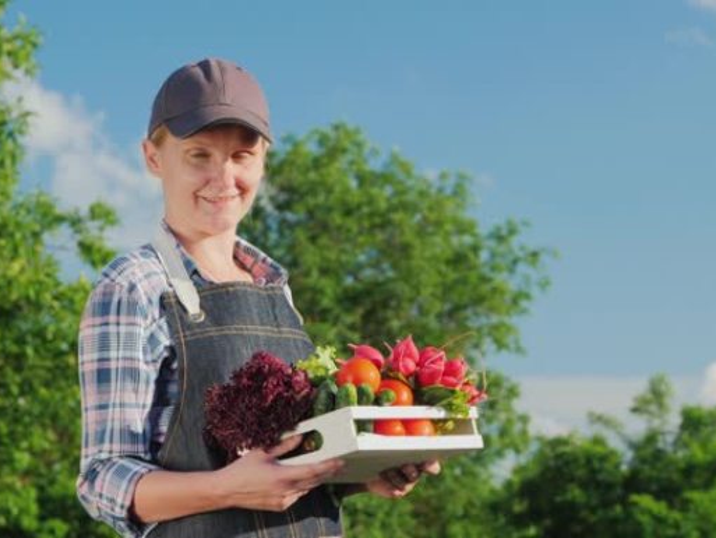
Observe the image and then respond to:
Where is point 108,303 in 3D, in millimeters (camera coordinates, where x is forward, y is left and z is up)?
(3087, 516, -72)

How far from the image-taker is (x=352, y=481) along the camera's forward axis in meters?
3.25

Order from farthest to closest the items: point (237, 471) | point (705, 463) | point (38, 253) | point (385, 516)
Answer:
point (705, 463) → point (385, 516) → point (38, 253) → point (237, 471)

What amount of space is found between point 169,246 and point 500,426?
2669 cm

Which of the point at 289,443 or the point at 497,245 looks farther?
the point at 497,245

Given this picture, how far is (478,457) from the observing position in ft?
98.5

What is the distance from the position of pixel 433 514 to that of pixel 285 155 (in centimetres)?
801

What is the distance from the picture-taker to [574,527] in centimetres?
3877

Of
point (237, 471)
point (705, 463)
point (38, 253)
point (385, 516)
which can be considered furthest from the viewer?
point (705, 463)

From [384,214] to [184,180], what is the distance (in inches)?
1047

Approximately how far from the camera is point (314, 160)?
30.3 m

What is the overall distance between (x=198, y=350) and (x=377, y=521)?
25.4 metres

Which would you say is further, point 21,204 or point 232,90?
point 21,204

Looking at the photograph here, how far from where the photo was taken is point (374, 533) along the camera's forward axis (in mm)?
27295

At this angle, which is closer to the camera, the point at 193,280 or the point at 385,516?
the point at 193,280

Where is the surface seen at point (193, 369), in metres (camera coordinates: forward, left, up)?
(3.06, 0.34, -0.21)

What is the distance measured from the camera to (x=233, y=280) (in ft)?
11.2

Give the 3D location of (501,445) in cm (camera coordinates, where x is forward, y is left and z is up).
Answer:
(2964, -286, -350)

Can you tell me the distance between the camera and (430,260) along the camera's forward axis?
29671 millimetres

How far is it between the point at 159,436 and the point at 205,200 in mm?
521

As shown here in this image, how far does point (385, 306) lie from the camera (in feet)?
97.3

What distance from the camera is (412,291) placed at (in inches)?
1141

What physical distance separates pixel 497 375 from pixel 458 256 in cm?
260
